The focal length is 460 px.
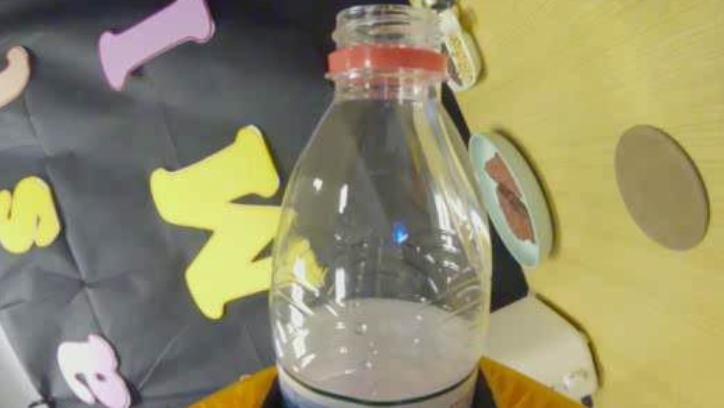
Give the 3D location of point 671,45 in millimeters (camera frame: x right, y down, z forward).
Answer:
(202, -117, 231)

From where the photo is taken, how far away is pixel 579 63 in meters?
0.358

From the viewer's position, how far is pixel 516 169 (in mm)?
540

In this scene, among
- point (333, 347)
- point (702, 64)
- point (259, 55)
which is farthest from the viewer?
point (259, 55)

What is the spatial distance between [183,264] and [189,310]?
116 millimetres

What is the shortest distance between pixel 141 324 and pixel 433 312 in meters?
1.010

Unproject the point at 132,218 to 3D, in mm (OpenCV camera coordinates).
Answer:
(-494, 40, 898)

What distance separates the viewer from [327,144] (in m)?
0.109

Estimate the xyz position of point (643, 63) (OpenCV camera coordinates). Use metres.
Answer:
(0.203, -0.114, 0.271)

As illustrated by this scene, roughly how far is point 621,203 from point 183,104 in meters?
0.792

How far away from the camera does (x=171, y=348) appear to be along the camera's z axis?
0.917 meters

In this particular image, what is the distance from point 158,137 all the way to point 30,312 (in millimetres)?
718

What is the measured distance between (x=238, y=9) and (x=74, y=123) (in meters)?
0.485

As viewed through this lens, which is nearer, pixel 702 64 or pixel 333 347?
pixel 333 347

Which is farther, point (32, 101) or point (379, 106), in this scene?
point (32, 101)

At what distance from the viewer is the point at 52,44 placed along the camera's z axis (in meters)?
0.876

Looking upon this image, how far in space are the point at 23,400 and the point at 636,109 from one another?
72.20 inches

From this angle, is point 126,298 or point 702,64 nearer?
point 702,64

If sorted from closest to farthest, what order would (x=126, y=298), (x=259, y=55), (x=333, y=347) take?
(x=333, y=347)
(x=259, y=55)
(x=126, y=298)

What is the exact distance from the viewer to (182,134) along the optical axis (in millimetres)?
856

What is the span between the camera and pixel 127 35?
0.849 metres

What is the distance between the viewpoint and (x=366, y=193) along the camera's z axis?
0.103m

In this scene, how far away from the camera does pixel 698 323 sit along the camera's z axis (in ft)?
1.010
